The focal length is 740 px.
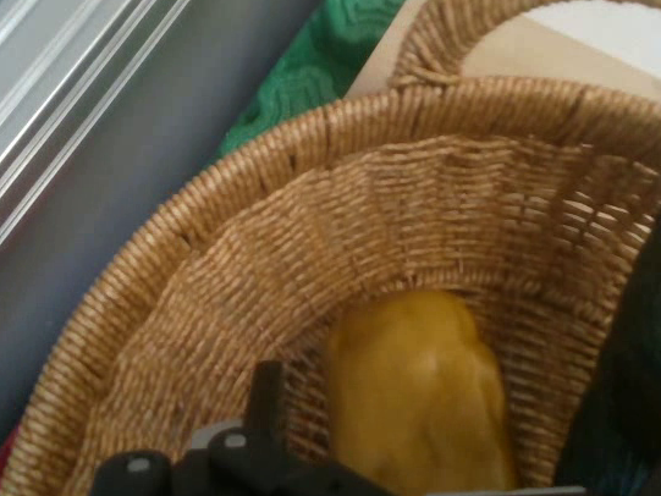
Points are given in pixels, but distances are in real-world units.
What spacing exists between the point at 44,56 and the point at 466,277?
26.2 centimetres

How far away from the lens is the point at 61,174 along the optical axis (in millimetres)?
427

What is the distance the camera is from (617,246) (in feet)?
0.84

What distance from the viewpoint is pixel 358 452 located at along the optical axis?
21.8 centimetres

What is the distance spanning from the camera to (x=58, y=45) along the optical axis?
39.7 cm

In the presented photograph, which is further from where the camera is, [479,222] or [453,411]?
[479,222]

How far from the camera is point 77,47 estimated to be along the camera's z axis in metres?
0.40

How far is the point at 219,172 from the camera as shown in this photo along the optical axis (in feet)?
0.71

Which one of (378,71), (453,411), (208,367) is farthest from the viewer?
(378,71)

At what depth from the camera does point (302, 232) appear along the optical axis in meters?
0.25

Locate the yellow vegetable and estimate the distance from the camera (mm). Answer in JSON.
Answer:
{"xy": [422, 390], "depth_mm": 221}

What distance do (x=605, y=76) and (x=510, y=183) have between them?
9.0 centimetres

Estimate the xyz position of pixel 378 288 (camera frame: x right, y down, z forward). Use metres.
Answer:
(0.018, 0.015, 0.272)

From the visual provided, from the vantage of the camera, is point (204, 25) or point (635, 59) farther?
point (204, 25)

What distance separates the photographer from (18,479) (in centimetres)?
19.3

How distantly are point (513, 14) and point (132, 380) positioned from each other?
0.15 metres

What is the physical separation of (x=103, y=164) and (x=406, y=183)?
340mm

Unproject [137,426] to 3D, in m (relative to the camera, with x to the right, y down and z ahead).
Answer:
(-0.061, 0.057, 0.235)
